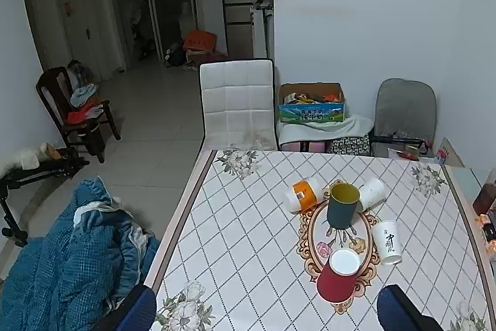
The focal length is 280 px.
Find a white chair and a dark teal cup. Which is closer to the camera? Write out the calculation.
White chair: pixel (239, 105), depth ≈ 152.2 cm
Dark teal cup: pixel (343, 205), depth ≈ 65.2 cm
Comparison: 65.2 < 152.2
Closer: dark teal cup
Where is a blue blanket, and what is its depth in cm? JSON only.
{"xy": [71, 257], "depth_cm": 92.2}
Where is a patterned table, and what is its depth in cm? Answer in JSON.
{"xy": [255, 275], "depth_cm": 64.4}
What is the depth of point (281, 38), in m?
1.354
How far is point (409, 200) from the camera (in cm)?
79.2
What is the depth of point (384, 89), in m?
1.425
